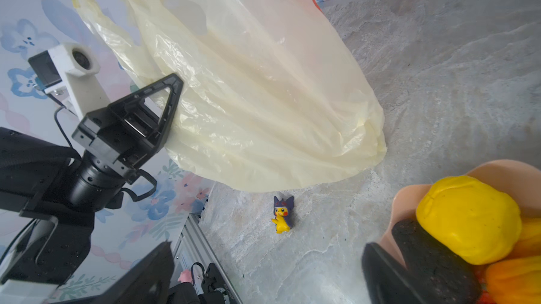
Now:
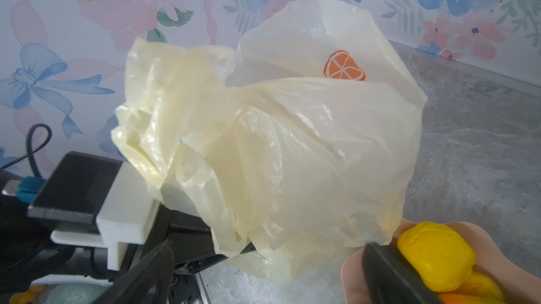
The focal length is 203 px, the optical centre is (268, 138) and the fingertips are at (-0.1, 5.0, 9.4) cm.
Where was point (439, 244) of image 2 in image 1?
[460, 205]
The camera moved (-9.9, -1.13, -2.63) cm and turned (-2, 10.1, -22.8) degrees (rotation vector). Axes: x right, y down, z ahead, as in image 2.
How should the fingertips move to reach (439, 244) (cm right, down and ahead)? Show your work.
Match in image 1: (460, 205)
Lens distortion: small
With the camera's turn undone = (460, 205) rotated by (2, -10.1, 22.8) degrees = (368, 243)
Parallax in x = 368 - 439 = -71 px
Pixels from centre = 368 - 268 = 100 px
Depth = (focal length * move right - pixels from centre * move ahead) / parallax = (203 * (-9.9) - 100 * (-2.63)) / (-71) = (-2009.7 - (-263)) / (-71) = -1746.7 / (-71) = 24.6 cm
Right of the camera ≈ 20.9 cm
Down from the camera ≈ 12.2 cm
From the fingertips = (right, down, depth) - fingertips = (20.9, 12.2, 24.6) - (-0.1, 5.0, 9.4) = (21.0, 7.2, 15.2) cm
Between the fingers? no
